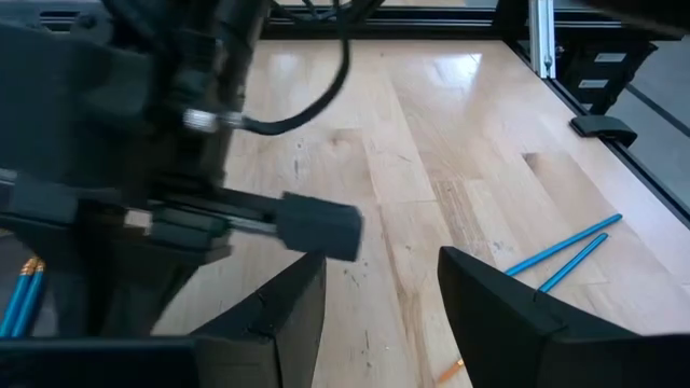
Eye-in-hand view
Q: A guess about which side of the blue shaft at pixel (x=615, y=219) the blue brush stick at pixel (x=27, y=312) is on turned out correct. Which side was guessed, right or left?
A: Left.
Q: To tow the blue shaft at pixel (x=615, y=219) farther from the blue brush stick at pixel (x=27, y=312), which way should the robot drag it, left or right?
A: Right.
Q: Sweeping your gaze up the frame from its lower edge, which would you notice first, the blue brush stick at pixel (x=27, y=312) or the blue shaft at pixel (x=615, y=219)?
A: The blue brush stick.
